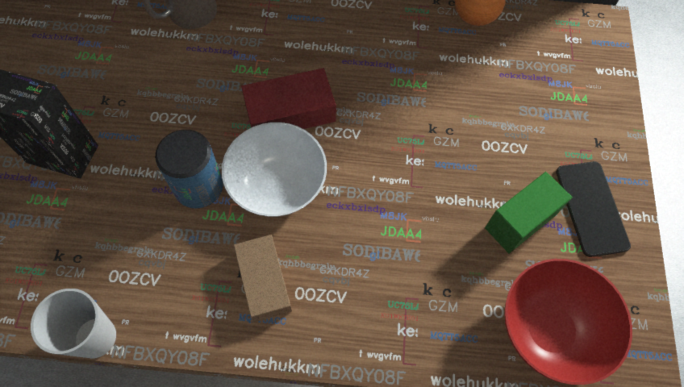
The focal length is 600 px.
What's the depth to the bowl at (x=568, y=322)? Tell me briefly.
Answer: About 82.0 centimeters from the camera.
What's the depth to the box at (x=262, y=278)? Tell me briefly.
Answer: About 80.7 centimeters from the camera.
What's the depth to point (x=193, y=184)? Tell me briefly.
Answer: About 80.8 centimeters from the camera.
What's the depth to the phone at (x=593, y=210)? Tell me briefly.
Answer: About 88.6 centimeters from the camera.
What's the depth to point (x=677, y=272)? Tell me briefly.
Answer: About 154.8 centimeters from the camera.
